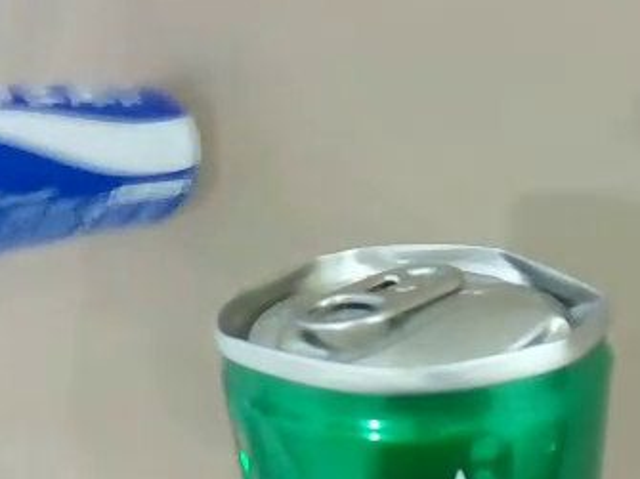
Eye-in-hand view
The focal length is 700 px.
| the spot at pixel [491, 140] depth value | 8.1 inches |
| depth order the spot at pixel [2, 201] vs the spot at pixel [50, 266] - farther | the spot at pixel [50, 266] |
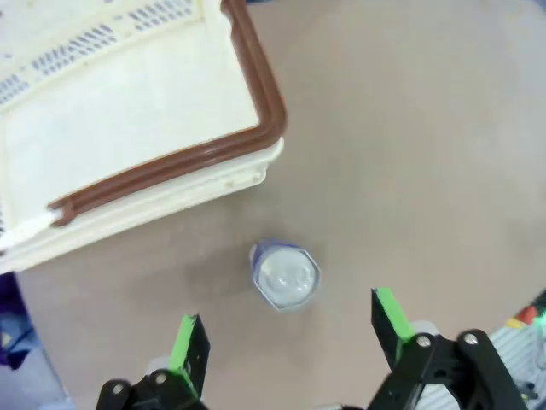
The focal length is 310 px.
| the spot at pixel [205, 278] depth value | 14.4 inches |
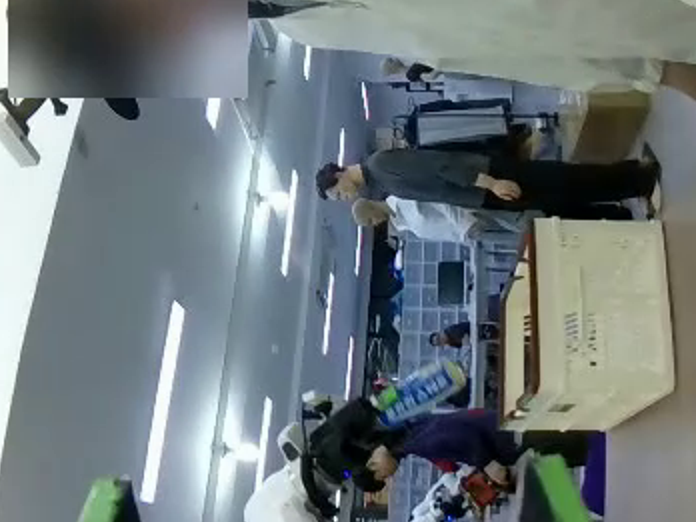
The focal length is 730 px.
| the spot at pixel [693, 21] depth value | 30.6 inches |
